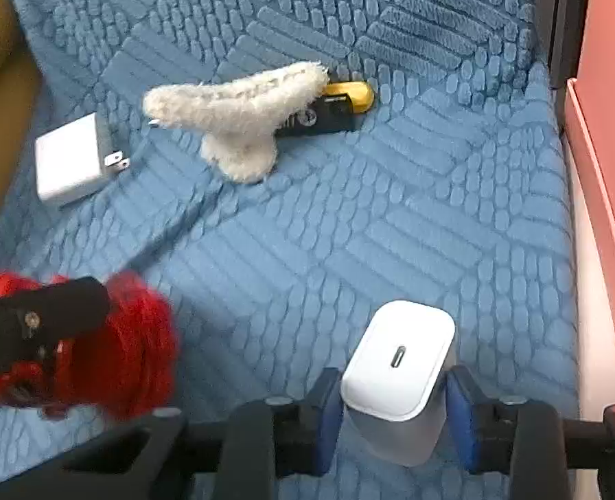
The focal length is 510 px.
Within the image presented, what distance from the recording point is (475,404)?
0.098 meters

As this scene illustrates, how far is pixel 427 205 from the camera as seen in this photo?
267 mm

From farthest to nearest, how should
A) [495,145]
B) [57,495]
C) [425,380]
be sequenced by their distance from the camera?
1. [495,145]
2. [425,380]
3. [57,495]

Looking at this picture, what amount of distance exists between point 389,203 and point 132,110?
0.164 metres

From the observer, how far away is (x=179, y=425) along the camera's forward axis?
0.086 meters

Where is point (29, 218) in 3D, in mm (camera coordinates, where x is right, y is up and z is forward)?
(-224, 28, 364)

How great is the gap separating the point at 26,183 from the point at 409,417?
1.180 ft

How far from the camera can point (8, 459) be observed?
0.290 metres

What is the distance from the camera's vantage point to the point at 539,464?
2.66 inches

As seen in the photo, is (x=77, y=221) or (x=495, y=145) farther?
(x=77, y=221)

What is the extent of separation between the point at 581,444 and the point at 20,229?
1.339 ft

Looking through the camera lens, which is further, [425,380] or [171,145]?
[171,145]

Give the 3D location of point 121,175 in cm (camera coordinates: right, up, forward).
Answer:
(-12.6, 5.0, 32.6)

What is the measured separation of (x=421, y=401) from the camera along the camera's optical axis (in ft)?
0.378

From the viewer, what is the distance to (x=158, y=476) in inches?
2.79

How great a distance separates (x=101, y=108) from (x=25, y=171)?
0.382ft

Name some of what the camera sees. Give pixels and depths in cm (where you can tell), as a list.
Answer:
- white charger (399, 376): 12.2 cm
- blue blanket (314, 245)

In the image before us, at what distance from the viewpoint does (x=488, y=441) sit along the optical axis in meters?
0.089
